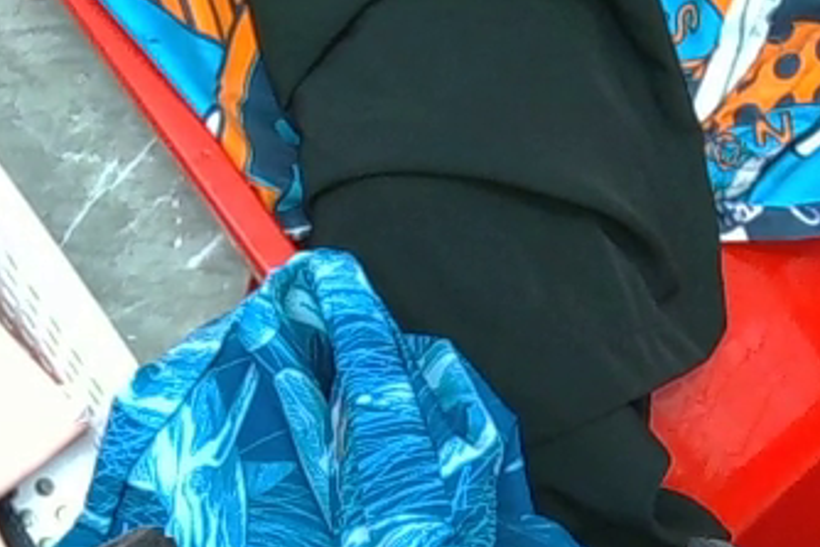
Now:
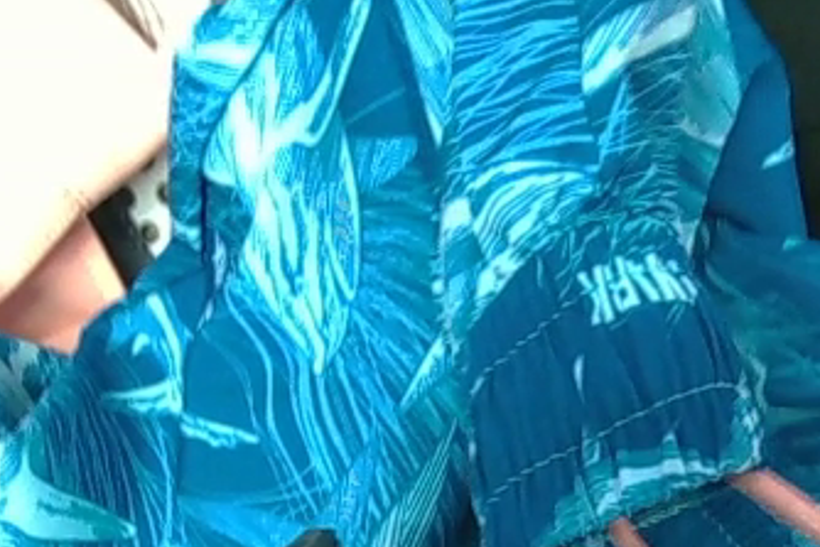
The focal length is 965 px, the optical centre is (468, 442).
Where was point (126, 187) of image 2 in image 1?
[17, 485]
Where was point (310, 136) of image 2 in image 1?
[216, 461]
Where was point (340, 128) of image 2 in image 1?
[236, 456]
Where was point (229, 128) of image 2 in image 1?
[154, 453]
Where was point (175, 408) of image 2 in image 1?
out of view
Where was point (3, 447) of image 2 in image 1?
out of view
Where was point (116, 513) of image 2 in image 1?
out of view
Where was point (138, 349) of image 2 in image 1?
out of view
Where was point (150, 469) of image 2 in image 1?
out of view
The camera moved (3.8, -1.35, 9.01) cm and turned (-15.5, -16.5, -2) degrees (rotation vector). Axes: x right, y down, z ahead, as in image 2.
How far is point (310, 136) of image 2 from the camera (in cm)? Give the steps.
Match in image 1: (216, 461)
Lens distortion: small
With the camera's turn undone = (216, 461) rotated by (15.5, 16.5, 2) degrees = (502, 193)
Shift in x = 502 - 310 = 192 px
Pixels from centre = 502 - 468 = 34 px
Depth = (focal length * move right - pixels from centre * move ahead) / shift = (965 * 3.8 - 34 * 9.01) / 192 = (3667 - 306.34) / 192 = 3360.66 / 192 = 17.5 cm
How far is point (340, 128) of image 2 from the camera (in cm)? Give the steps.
Match in image 1: (236, 456)
Lens distortion: small
With the camera's turn undone = (236, 456) rotated by (15.5, 16.5, 2) degrees = (521, 187)
Shift in x = 521 - 340 = 181 px
Pixels from centre = 521 - 468 = 53 px
Depth = (focal length * move right - pixels from centre * move ahead) / shift = (965 * 3.8 - 53 * 9.01) / 181 = (3667 - 477.53) / 181 = 3189.47 / 181 = 17.6 cm
